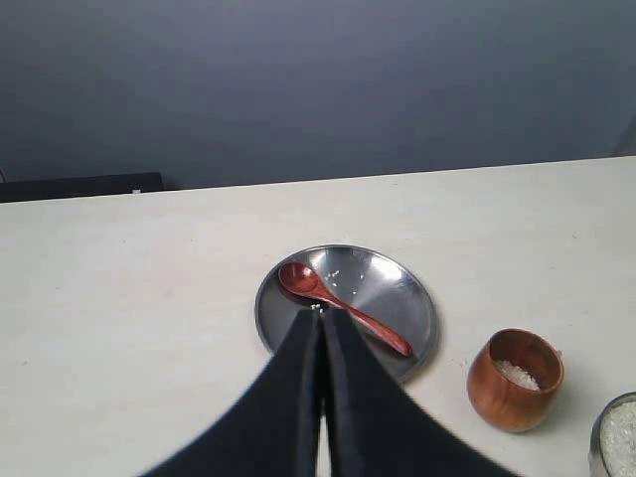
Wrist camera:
1. Which has the larger distance to the camera, pixel <130, 224> or pixel <552, 82>?
A: pixel <130, 224>
B: pixel <552, 82>
B
2. please estimate depth for pixel <195, 16>
A: 85.3 centimeters
B: 42.2 centimeters
A
3. From where this photo was taken, how far away is pixel <444, 291>?
A: 12.6 centimeters
B: 60.4 centimeters
C: 27.6 centimeters
B
4. Is it pixel <397, 311> or pixel <553, 383> that's farther from the camera?
A: pixel <397, 311>
B: pixel <553, 383>
A
5. distance camera pixel <618, 127>
A: 124.7 centimeters
B: 205.9 centimeters
A
